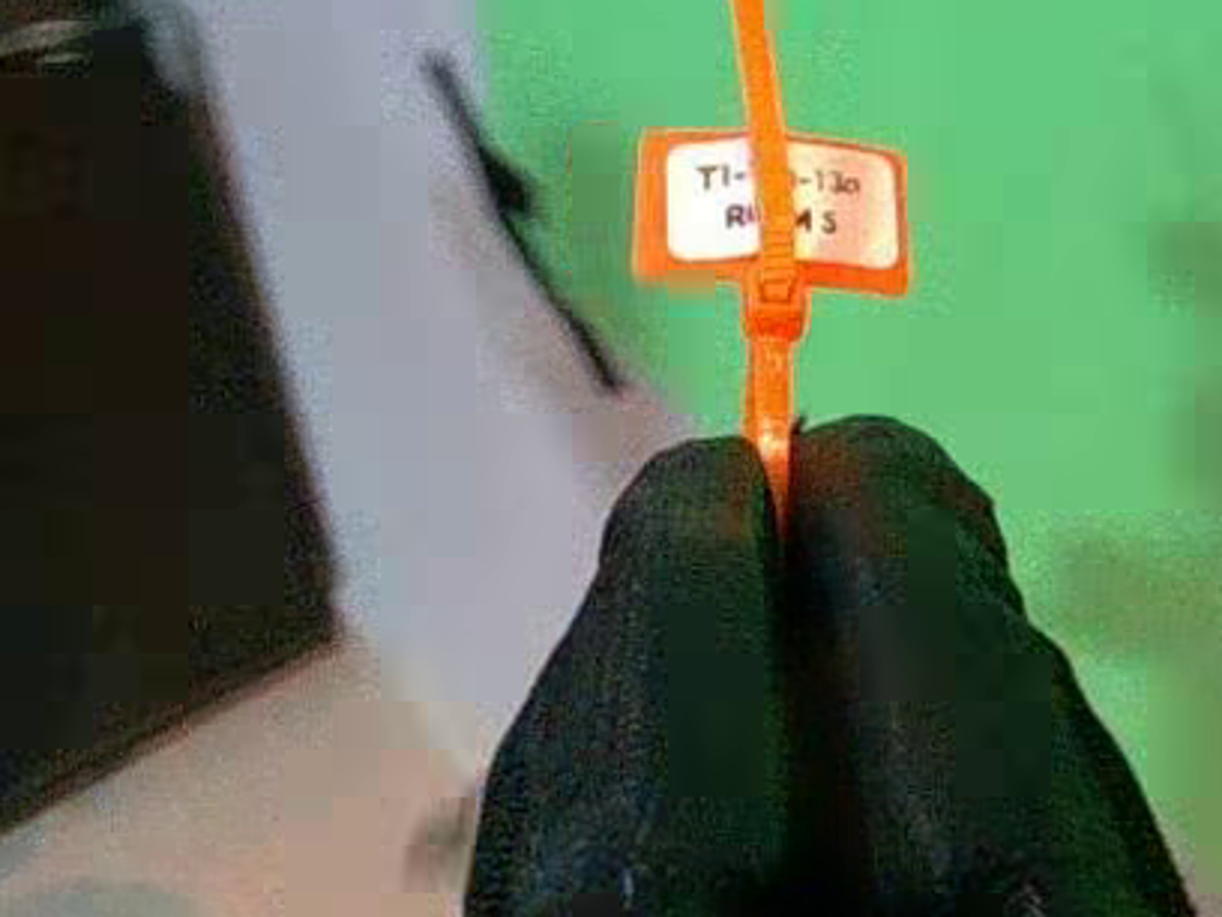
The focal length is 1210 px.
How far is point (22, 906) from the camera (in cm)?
83.9
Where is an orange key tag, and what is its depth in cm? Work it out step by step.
Position in the image: (777, 214)
Edge pixels: (640, 272), (857, 143)
Apparent size = √((857 − 640)² + (272 − 143)²) = 252 px
Real size ≈ 2.7 cm
Distance = focal length × real size / apparent size = 1210 × 2.7 / 252 = 13.0 cm
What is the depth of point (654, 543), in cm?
7.6
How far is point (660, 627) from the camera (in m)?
0.068
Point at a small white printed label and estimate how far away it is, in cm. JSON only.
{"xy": [843, 184], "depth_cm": 12.6}
